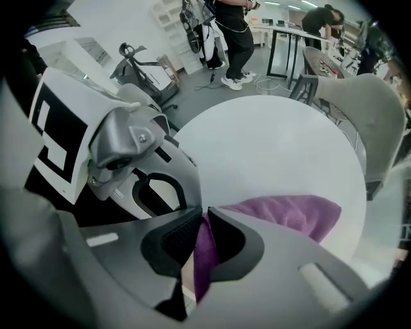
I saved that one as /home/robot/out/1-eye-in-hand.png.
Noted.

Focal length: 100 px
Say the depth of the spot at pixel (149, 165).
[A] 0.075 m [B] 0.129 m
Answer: A
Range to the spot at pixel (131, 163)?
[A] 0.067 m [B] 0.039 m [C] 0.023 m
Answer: A
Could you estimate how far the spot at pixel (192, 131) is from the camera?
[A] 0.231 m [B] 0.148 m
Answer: A
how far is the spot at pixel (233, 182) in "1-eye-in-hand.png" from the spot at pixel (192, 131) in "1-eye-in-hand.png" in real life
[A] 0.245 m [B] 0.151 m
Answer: B
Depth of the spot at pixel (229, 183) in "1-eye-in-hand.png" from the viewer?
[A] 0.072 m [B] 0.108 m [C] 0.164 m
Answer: C
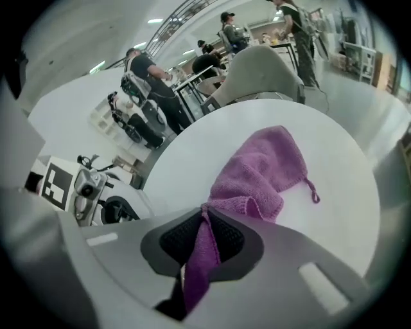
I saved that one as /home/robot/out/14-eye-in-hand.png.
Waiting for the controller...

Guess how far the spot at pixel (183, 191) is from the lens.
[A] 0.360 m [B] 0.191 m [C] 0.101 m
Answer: B
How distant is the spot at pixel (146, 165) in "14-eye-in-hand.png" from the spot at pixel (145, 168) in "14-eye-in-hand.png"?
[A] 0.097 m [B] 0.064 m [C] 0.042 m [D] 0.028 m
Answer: A
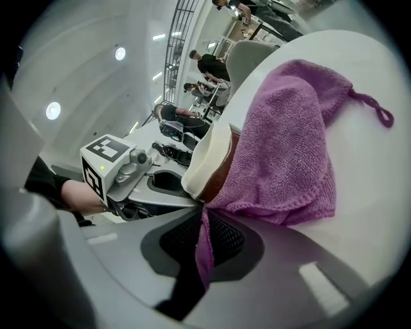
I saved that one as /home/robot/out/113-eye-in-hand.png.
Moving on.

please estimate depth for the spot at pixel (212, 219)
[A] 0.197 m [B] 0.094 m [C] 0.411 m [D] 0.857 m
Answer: B
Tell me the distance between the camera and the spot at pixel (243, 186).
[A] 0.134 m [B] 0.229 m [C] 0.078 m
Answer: C
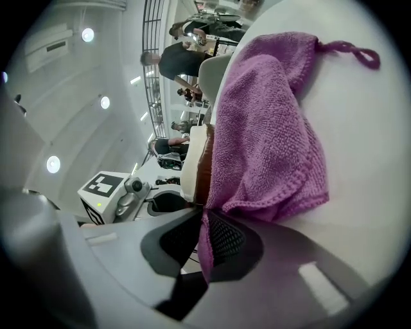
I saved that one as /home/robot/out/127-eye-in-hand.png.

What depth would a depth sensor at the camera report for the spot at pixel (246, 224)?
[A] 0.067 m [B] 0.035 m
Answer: A
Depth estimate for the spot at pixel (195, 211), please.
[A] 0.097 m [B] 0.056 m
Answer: A
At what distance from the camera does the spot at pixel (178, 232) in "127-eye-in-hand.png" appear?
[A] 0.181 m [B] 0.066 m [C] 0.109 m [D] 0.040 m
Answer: B
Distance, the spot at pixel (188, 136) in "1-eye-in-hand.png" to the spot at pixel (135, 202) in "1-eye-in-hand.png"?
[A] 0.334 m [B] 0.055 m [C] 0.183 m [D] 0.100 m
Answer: C
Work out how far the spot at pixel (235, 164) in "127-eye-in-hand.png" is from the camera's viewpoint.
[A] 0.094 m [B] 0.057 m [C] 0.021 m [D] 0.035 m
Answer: A
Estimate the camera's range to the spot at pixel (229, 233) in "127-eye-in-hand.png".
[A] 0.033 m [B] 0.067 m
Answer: B
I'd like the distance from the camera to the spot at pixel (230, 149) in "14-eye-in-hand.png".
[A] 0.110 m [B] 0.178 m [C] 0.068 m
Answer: B
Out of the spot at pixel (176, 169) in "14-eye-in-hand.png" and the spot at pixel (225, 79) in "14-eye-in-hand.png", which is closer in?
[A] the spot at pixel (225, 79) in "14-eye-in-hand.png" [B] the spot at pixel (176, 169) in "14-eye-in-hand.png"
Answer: B
